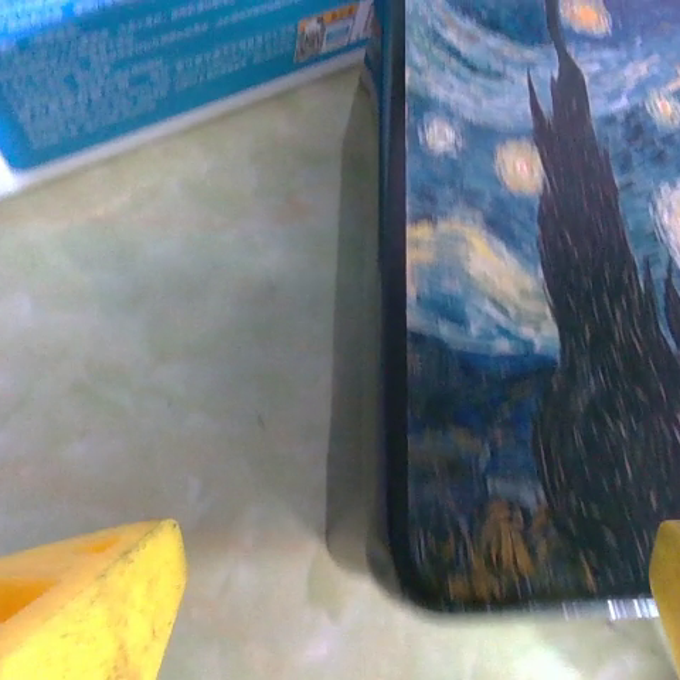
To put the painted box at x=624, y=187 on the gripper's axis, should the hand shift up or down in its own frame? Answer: up
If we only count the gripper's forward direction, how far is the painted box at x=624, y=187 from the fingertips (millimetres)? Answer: around 76 mm
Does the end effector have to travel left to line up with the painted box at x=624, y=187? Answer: no
